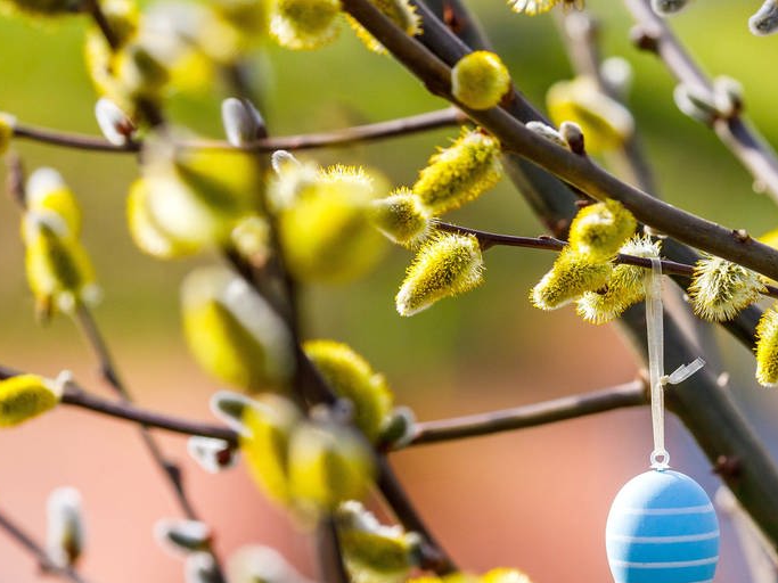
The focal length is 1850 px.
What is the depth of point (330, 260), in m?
0.375
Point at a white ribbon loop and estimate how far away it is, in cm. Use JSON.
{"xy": [657, 364], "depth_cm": 60.0}
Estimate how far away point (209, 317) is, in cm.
37.2
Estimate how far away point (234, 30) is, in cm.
37.7
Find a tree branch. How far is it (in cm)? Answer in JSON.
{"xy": [531, 413], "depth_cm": 64.1}
